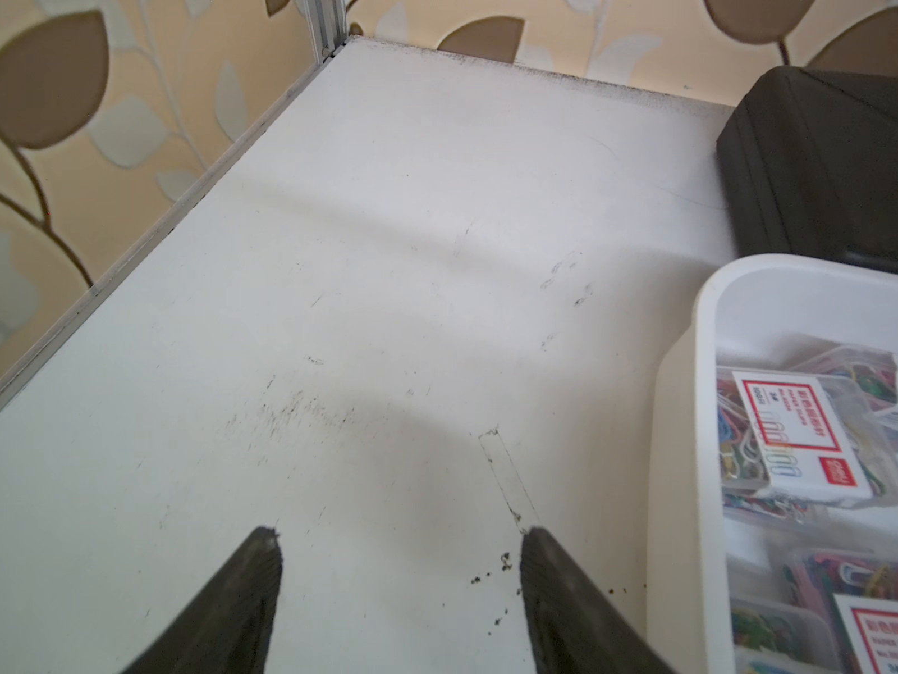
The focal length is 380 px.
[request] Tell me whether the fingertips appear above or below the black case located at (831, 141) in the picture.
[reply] below
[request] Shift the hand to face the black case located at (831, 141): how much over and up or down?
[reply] right: 269 millimeters, up: 84 millimeters
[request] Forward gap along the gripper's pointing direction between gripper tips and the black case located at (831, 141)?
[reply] about 198 millimeters
